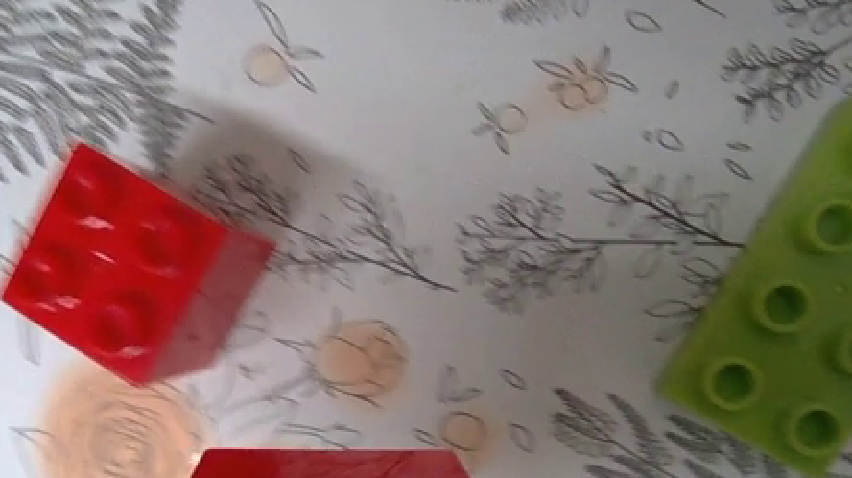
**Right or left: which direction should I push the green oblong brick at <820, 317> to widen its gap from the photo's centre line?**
right

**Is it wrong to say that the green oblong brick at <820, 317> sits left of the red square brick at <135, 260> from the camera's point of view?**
yes

